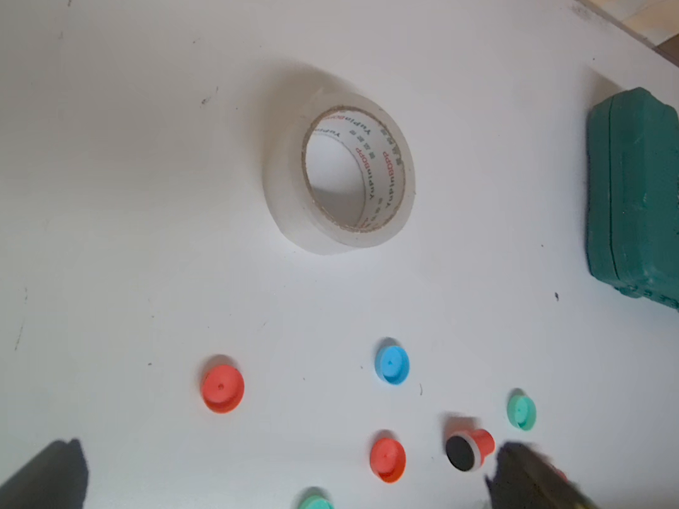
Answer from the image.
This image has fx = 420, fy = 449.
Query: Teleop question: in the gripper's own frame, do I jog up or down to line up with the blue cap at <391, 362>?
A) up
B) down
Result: B
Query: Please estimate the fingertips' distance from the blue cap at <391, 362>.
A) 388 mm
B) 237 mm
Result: B
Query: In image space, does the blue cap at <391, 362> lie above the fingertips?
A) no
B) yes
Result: B
